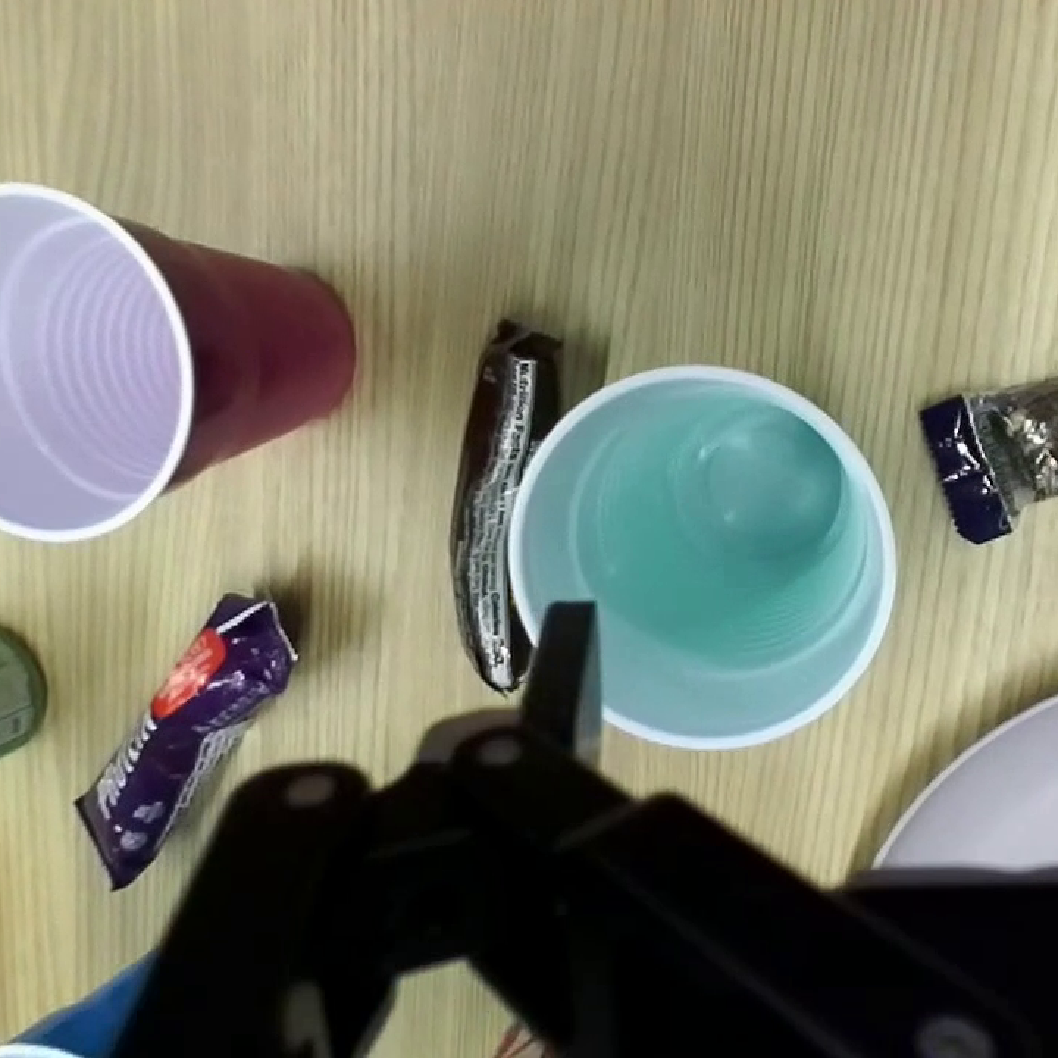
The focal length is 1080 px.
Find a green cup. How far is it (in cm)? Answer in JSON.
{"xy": [700, 504], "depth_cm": 37.0}
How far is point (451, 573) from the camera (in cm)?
37.0
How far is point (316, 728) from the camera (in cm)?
42.1
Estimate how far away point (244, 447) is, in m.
0.32
